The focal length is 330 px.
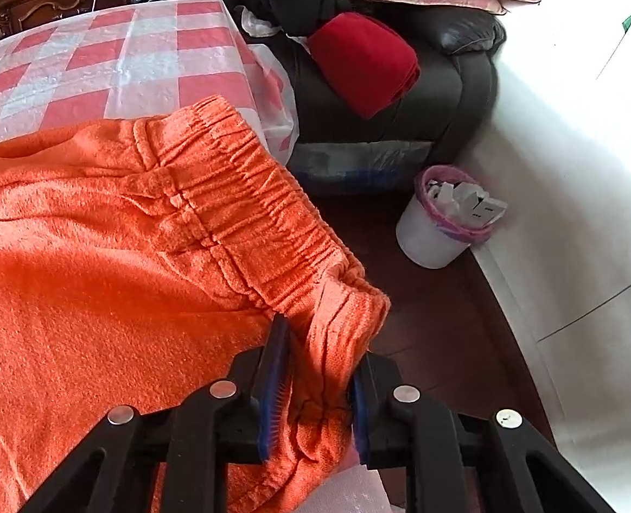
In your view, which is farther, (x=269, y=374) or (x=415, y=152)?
(x=415, y=152)

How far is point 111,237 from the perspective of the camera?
120mm

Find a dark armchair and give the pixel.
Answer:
(425, 67)

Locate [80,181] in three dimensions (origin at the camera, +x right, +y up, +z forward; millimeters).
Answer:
(-109, 34, 124)

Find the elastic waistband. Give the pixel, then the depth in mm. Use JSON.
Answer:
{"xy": [252, 208], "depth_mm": 131}

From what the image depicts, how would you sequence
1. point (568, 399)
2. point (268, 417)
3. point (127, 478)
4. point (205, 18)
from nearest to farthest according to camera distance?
point (127, 478) → point (268, 417) → point (205, 18) → point (568, 399)

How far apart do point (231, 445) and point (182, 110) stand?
150 millimetres

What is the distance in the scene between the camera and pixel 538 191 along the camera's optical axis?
70.2cm

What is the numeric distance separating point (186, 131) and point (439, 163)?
34.24 inches

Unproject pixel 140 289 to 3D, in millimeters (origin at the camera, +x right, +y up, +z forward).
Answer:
(-68, -13, 116)

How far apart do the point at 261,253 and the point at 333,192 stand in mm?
752

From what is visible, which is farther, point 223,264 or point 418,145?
point 418,145

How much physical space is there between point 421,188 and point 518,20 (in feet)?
1.816

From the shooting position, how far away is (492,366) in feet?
2.647

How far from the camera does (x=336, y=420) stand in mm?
92

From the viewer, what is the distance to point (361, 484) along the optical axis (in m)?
0.110

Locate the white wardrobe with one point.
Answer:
[614,158]

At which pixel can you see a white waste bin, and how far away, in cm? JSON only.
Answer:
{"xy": [442, 219], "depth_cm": 74.5}

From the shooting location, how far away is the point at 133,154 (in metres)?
0.138

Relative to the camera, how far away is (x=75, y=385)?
0.301ft

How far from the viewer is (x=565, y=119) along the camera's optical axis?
1.884 feet
